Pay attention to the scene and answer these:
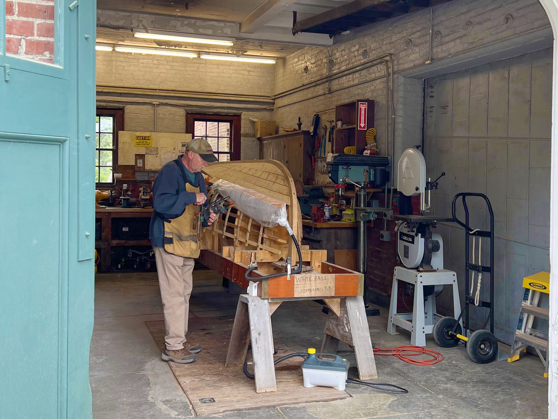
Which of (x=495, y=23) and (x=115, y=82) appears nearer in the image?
(x=495, y=23)

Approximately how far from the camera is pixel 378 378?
14.0 feet

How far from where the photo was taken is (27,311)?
207 centimetres

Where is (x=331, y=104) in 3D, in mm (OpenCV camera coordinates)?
(808, -1630, 8635)

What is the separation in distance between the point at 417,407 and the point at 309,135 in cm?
611

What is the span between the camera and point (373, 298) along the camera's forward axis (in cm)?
705

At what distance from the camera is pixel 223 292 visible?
24.7 ft

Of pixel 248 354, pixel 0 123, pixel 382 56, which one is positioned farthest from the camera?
pixel 382 56

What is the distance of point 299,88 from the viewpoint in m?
9.93

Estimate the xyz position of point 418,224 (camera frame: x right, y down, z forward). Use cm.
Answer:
(138, 15, 550)

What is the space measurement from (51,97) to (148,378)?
271 cm

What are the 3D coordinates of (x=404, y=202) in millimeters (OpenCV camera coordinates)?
(1475, -79, 6510)

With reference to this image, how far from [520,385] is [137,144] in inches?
291

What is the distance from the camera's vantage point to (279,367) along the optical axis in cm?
443

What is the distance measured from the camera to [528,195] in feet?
16.7

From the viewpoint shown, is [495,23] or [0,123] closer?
[0,123]

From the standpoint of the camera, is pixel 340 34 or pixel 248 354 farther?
pixel 340 34

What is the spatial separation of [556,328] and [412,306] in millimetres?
3158

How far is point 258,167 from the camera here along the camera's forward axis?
5853 mm

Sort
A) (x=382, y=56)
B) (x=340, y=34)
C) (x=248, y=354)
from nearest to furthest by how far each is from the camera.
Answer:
(x=248, y=354) < (x=382, y=56) < (x=340, y=34)

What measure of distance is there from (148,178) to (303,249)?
5.73 m

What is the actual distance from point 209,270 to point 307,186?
7.37 feet

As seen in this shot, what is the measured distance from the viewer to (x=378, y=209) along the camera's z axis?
6.08 meters
